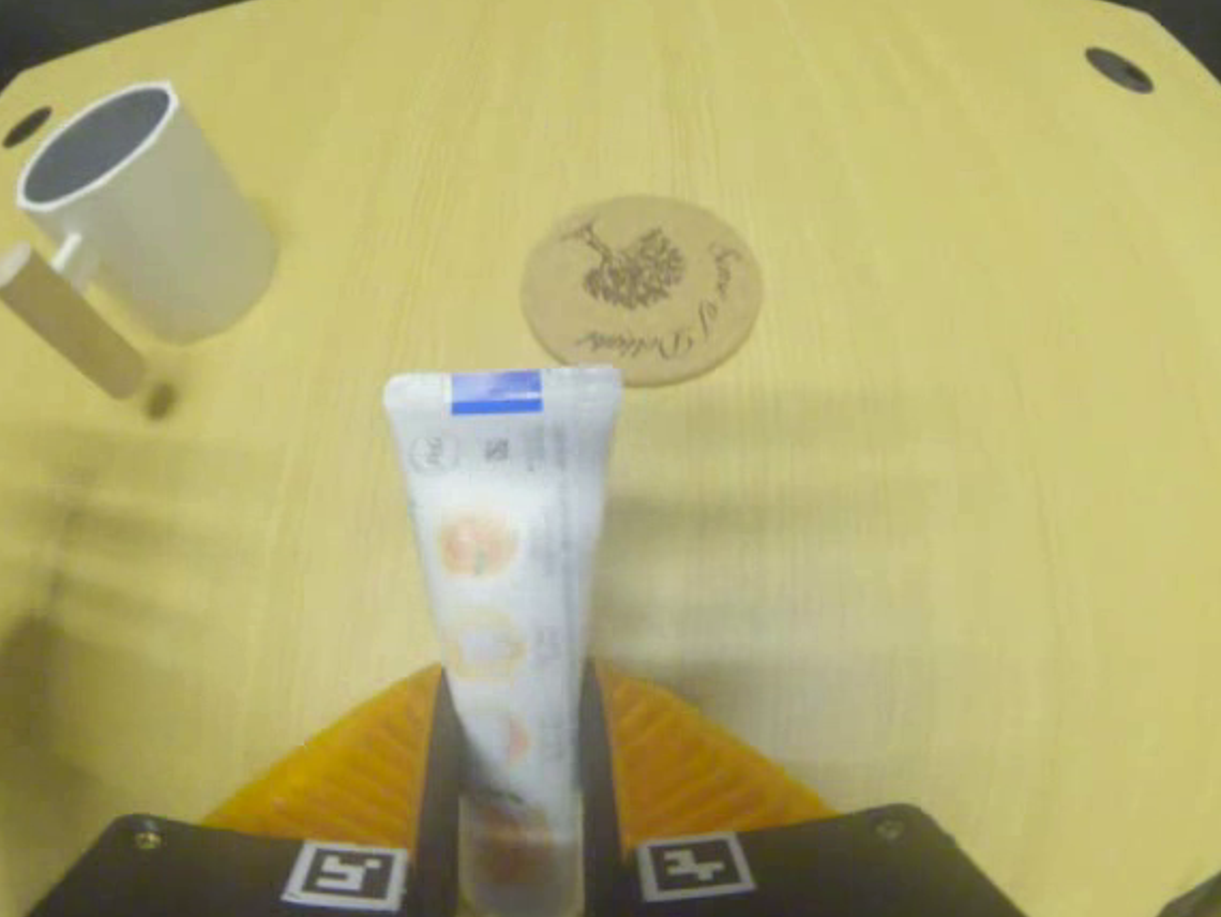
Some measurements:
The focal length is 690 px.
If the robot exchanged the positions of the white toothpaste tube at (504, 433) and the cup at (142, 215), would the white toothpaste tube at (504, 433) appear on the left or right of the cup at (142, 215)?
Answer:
left
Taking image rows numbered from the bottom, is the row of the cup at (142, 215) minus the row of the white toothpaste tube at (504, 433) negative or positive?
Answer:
positive
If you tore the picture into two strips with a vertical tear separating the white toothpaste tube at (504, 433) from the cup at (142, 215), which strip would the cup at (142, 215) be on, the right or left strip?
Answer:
left
